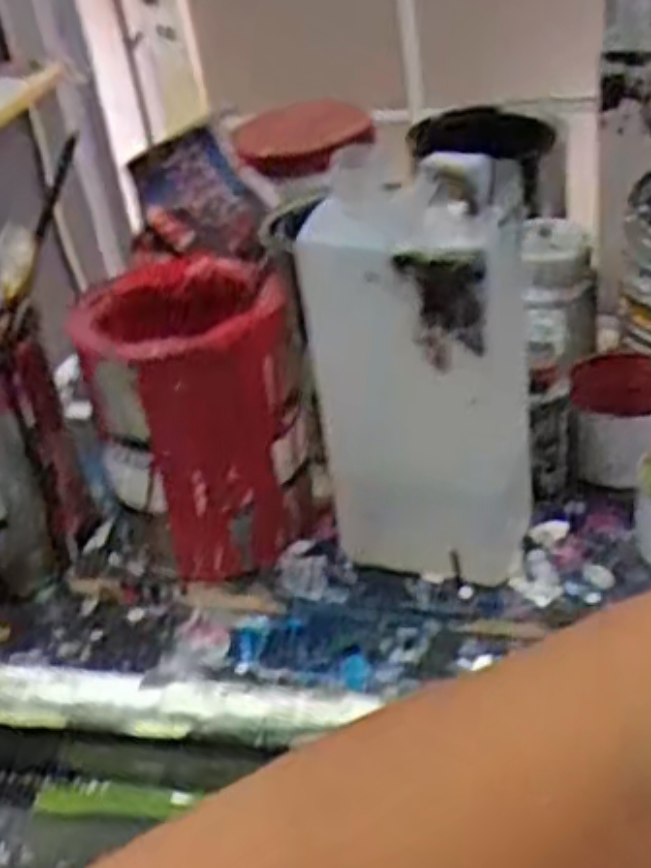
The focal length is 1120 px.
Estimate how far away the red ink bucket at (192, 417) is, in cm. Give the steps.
Edges: (194, 253), (194, 581)
Real size ≈ 17.8 cm
Size in pixels = 581 - 253 = 328 px
Distance from the camera = focal length · real size / size in pixels = 1120 · 17.8 / 328 = 60.8 cm
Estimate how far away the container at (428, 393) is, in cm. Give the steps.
Edges: (428, 155), (445, 578)
Real size ≈ 21.3 cm
Size in pixels = √((445 - 428)² + (578 - 155)²) = 423 px
Distance from the camera = focal length · real size / size in pixels = 1120 · 21.3 / 423 = 56.4 cm
